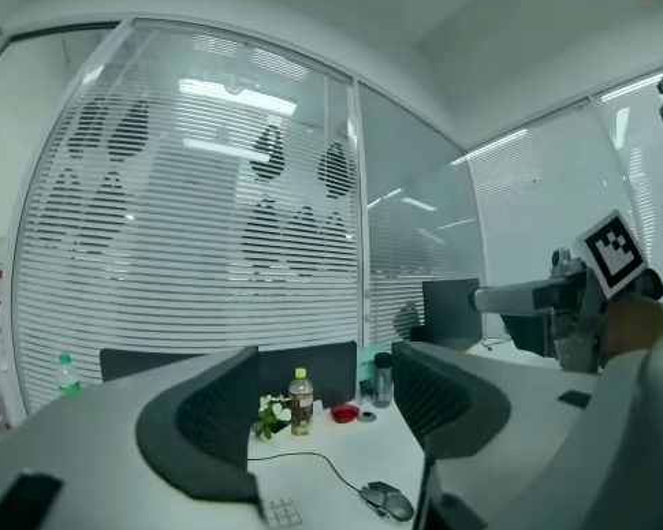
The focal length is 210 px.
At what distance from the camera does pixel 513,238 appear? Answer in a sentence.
Measured from the camera, pixel 513,238 is 125.0 cm away.
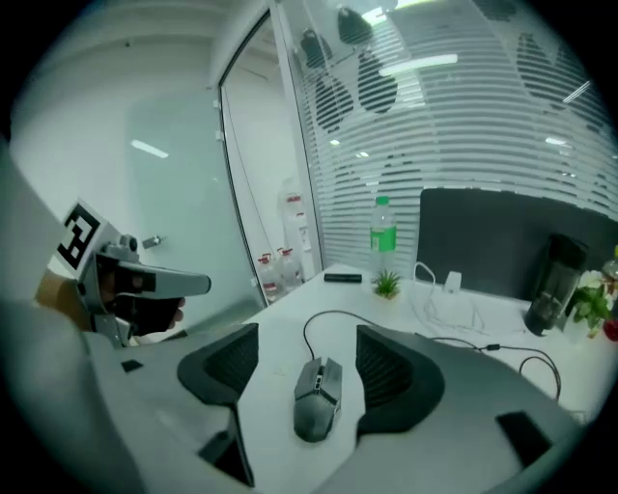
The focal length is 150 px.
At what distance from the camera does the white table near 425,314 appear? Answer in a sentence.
Measured from the camera, the white table near 425,314 is 25.3 cm away.
